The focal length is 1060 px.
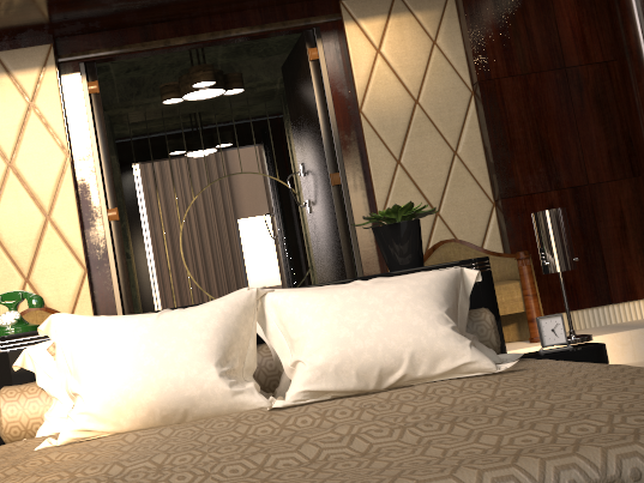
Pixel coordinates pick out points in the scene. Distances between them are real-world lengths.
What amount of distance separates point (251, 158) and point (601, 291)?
278 cm

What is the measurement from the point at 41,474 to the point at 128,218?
18.0 ft

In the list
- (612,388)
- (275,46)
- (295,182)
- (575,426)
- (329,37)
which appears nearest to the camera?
(575,426)

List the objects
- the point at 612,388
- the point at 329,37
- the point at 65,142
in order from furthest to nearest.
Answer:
the point at 329,37
the point at 65,142
the point at 612,388

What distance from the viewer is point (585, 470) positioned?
4.04 ft

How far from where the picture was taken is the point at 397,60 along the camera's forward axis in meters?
5.51

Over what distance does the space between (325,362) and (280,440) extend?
0.66 metres

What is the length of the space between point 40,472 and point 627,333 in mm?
3470

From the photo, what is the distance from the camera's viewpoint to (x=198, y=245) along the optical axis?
23.7 ft

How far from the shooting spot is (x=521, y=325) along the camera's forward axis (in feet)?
17.1

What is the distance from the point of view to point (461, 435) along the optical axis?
5.01 ft

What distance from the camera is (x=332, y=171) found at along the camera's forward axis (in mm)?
5605

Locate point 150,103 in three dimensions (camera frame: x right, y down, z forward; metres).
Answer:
(-1.15, -0.93, 7.05)

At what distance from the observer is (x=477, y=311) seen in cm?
300

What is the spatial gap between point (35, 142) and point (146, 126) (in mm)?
2039

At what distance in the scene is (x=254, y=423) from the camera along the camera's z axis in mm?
1960

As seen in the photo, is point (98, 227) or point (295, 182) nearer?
point (98, 227)

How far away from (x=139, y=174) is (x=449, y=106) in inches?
101

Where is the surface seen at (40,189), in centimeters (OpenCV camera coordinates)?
(-141, -26, 523)

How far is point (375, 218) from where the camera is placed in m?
3.23

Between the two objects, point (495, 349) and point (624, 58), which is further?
point (624, 58)

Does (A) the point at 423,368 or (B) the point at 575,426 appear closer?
(B) the point at 575,426

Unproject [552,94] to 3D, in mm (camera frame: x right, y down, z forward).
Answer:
(1164, -751, 5496)
